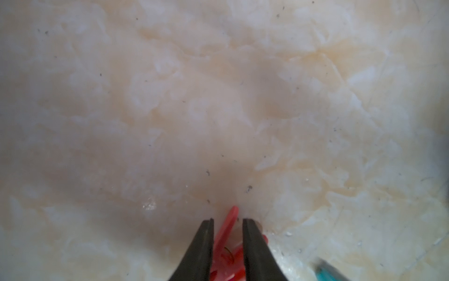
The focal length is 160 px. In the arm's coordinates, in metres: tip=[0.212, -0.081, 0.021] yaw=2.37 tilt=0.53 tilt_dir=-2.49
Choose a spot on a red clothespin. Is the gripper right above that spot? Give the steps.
Red clothespin: at (227, 229)
Going straight down, the gripper lands at: (225, 216)
Offset right in the image ≈ 0.001 m
Offset up in the image ≈ -0.007 m
Image right, in the arm's axes = (cos(yaw), sin(yaw)) = (cos(2.37), sin(2.37)) = (-0.717, 0.697)
Image up, in the arm's axes = (-sin(yaw), cos(yaw)) = (-0.697, -0.717)
Move = offset right × image right + offset up × image up = 0.001 × (-0.717, 0.697) + (-0.007) × (-0.697, -0.717) = (0.004, 0.006) m
Target = tip + move = (0.212, -0.081) + (0.004, 0.006) = (0.216, -0.075) m
Length of the move = √(0.004² + 0.006²) = 0.007 m
Lined up (within 0.02 m)? 0.007 < 0.02, so yes
